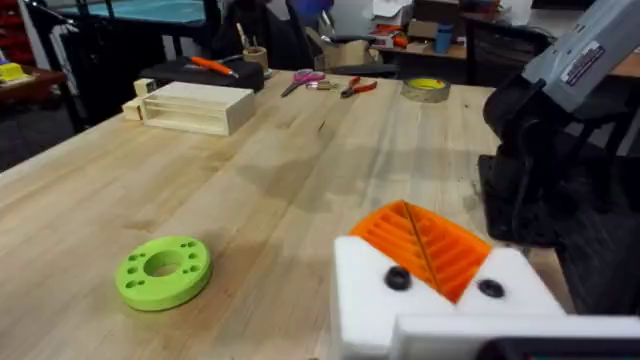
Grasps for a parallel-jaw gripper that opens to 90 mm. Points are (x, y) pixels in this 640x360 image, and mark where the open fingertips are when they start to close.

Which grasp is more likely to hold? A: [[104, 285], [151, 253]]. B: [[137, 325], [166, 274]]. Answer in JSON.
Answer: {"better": "B", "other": "finger_hits_object"}

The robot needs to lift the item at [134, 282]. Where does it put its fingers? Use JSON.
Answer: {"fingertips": [[125, 332], [172, 270]]}

